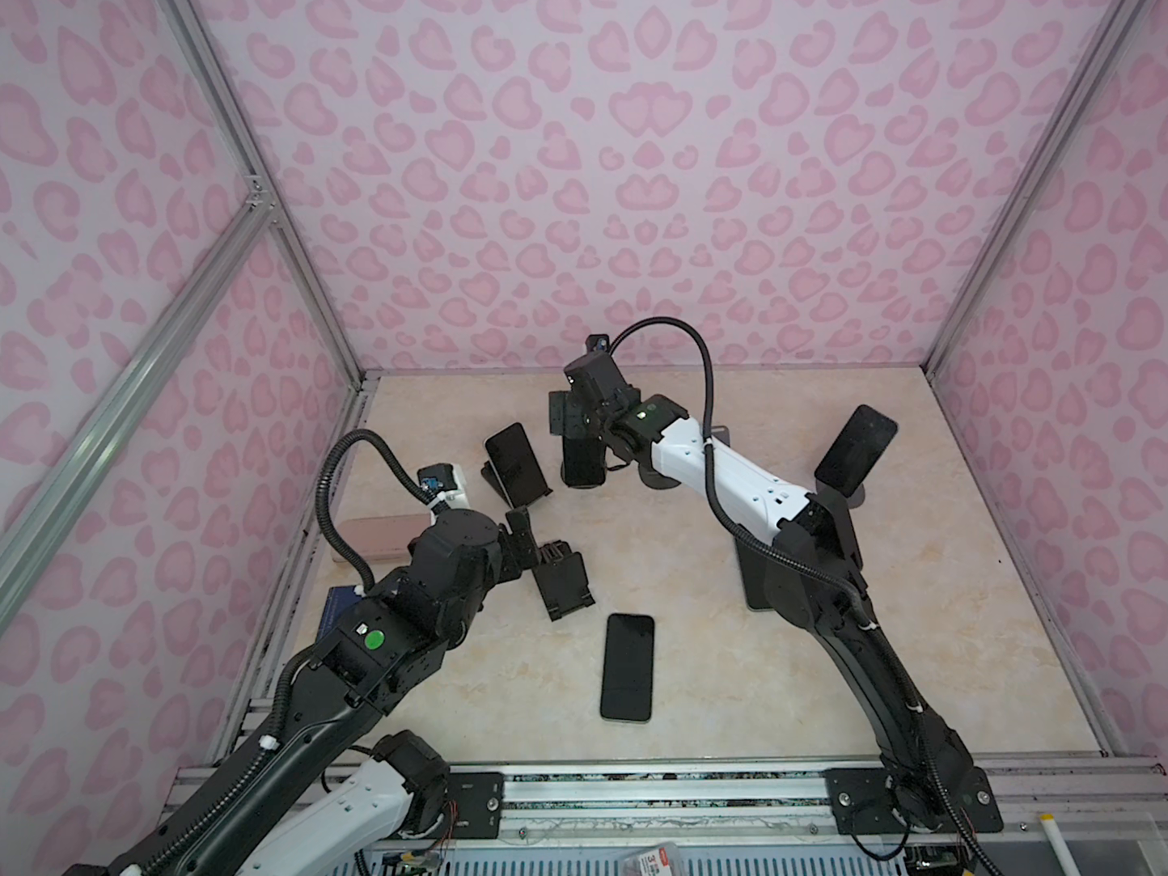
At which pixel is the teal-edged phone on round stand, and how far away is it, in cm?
(627, 667), 84.9 cm
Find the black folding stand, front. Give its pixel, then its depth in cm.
(561, 596), 89.5 cm
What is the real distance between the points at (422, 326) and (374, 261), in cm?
15.4
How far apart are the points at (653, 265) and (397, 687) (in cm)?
81.4
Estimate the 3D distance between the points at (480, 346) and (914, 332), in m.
0.870
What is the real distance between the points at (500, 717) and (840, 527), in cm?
52.6
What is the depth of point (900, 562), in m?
0.963
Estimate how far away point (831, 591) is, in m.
0.617
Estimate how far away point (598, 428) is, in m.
0.775
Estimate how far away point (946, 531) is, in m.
1.010
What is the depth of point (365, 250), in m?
1.047
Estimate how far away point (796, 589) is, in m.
0.597
